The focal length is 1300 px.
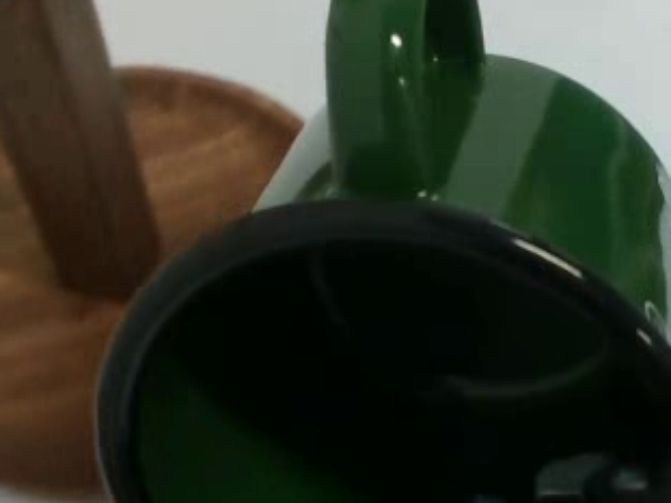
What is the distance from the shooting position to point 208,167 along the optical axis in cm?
36.9

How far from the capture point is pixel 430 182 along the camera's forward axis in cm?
16.4

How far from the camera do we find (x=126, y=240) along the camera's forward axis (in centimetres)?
32.7

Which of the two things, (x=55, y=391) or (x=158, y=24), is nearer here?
(x=55, y=391)

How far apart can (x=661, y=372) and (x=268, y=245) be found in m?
0.051

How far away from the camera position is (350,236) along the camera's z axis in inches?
6.13

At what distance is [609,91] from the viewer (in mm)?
455

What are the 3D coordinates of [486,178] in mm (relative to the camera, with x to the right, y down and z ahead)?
(20, -10, 170)

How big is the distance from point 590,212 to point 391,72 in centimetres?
3.4

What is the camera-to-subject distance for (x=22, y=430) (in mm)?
348

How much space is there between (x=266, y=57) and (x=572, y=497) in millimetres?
327

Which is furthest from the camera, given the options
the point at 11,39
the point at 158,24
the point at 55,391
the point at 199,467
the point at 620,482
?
the point at 158,24

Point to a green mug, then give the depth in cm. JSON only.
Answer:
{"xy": [510, 201], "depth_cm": 16.7}

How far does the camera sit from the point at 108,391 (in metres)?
0.180

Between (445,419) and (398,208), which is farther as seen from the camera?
(445,419)

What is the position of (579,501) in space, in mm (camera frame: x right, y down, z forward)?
(28, 29, 149)

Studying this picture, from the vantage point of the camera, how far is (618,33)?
47.0cm

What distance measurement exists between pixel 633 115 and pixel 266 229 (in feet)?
1.026

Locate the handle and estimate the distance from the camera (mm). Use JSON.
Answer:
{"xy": [400, 50], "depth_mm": 168}
